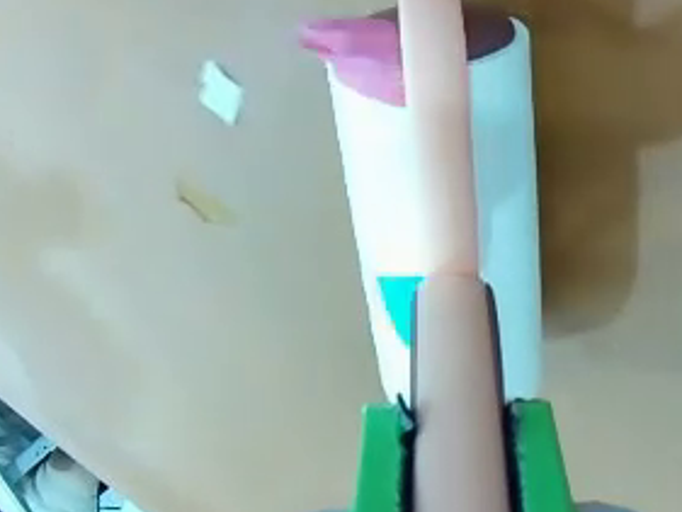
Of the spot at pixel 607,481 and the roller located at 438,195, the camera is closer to the roller located at 438,195.
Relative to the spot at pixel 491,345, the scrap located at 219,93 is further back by 15.5 centimeters.
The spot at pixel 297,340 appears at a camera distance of 36.9 centimeters.
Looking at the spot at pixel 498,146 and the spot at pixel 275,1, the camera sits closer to the spot at pixel 498,146.
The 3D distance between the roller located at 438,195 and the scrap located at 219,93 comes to 16.6 centimeters.
